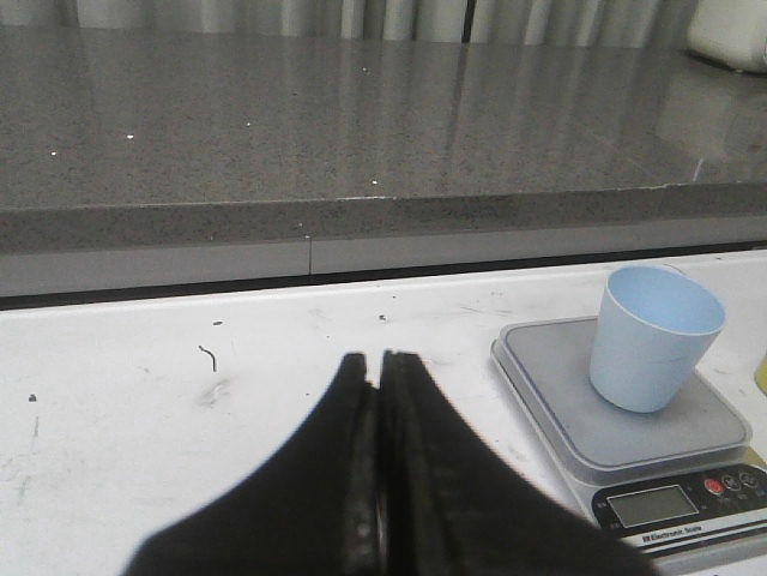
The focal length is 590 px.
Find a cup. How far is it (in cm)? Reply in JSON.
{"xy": [651, 309], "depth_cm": 42.1}
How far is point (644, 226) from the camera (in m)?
0.654
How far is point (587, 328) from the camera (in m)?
0.496
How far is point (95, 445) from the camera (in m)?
0.401
